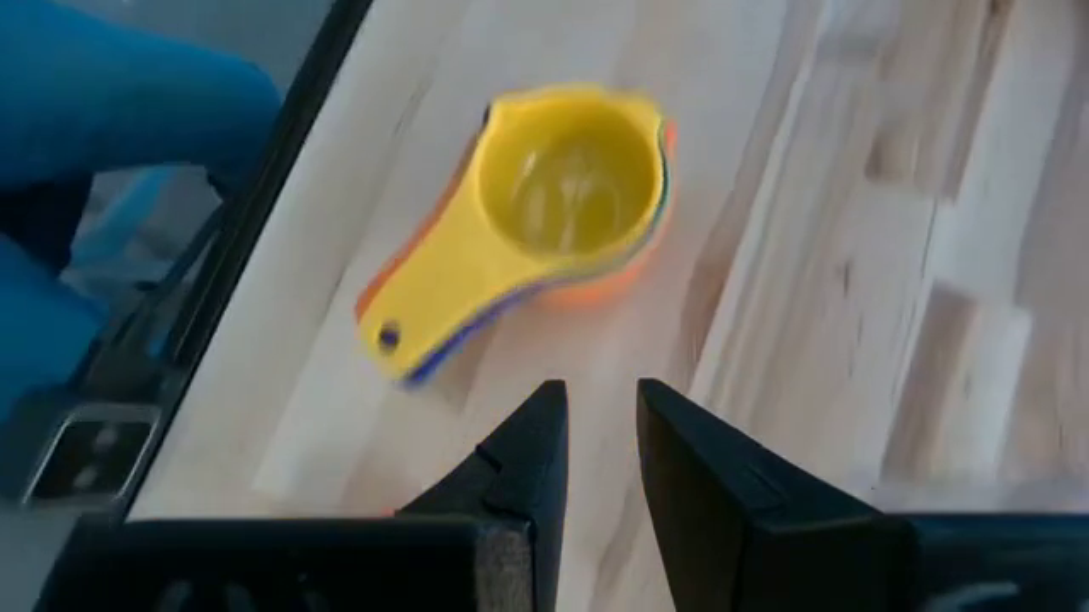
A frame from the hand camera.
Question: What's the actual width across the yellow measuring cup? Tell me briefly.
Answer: Around 4.8 inches, I'd say.

